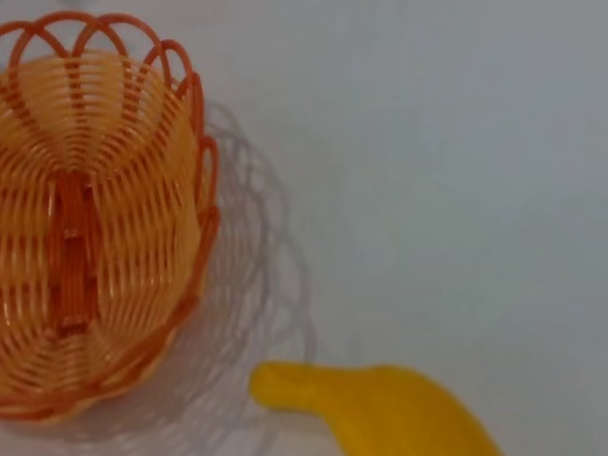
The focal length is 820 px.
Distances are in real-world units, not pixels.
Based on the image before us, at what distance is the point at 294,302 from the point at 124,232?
2.79 inches

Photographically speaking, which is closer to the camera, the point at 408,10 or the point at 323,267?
the point at 323,267

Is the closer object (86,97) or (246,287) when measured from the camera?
(246,287)

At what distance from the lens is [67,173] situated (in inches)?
12.87

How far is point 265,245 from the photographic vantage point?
296mm

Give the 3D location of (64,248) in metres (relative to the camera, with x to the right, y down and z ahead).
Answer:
(-0.086, 0.007, 0.302)

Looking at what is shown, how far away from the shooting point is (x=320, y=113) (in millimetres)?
338

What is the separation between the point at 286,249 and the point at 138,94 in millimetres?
92

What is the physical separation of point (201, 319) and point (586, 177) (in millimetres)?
143

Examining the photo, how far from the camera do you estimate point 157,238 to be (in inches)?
11.52

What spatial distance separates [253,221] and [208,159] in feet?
0.101

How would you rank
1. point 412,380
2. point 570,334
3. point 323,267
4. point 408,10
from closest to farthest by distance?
1. point 412,380
2. point 570,334
3. point 323,267
4. point 408,10

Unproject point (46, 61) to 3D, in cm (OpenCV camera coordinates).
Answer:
(-10.3, -6.7, 33.9)

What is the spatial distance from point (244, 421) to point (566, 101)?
17.4 cm

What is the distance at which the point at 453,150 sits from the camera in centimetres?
31.1

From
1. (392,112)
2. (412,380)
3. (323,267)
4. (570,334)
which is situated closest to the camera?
(412,380)

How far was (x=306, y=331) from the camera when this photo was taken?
0.880 feet

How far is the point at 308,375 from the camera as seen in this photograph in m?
0.237

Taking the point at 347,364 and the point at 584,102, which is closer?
the point at 347,364

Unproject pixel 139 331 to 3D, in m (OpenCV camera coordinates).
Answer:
(-0.052, 0.033, 0.263)

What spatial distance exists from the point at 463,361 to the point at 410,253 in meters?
0.046

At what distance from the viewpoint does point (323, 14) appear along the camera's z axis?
0.383m

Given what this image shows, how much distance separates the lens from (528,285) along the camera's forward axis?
0.264 meters
